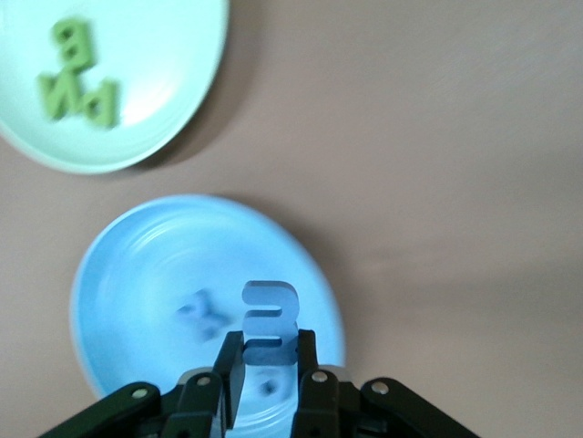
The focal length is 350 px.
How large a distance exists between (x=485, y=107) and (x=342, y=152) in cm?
8.9

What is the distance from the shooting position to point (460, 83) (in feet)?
0.689

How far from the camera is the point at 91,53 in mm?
255

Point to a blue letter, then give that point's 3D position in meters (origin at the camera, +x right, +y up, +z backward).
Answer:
(270, 322), at (-0.010, -0.041, -0.142)

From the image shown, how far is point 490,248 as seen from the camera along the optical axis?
0.723 ft

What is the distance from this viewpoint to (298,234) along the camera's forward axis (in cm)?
24.4

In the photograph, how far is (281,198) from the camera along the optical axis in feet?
0.798

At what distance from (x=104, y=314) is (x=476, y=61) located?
1.011 ft

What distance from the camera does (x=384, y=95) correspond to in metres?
0.220

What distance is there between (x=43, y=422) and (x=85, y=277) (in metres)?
0.177

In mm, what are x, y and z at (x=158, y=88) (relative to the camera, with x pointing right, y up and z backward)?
(-96, 94, -249)

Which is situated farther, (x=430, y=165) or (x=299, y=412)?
(x=430, y=165)

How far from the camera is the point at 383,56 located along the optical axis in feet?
0.710

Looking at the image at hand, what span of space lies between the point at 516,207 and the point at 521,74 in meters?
0.078

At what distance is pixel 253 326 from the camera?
0.142m

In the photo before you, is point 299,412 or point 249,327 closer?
point 299,412

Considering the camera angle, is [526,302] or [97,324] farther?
[97,324]

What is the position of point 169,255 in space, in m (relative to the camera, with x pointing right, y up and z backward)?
(-0.092, -0.026, -0.260)
